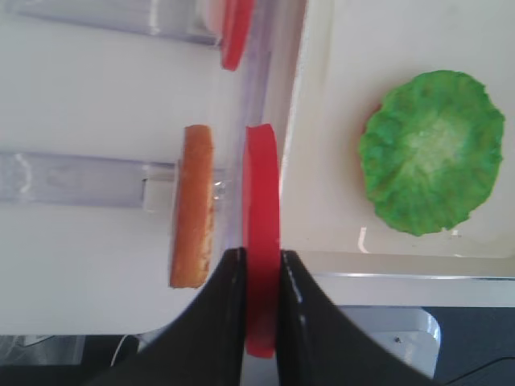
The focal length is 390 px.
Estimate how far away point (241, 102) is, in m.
0.282
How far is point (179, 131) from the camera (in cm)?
27.7
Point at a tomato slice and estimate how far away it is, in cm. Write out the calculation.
Location: (261, 242)
Edges: (260, 125), (263, 357)
Apparent size = sqrt((263 - 260)^2 + (357 - 125)^2) = 232 px
Actual size: about 6.5 cm
Depth = focal length * actual size / apparent size = 390 * 6.5 / 232 = 10.9 cm
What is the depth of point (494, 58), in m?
0.315
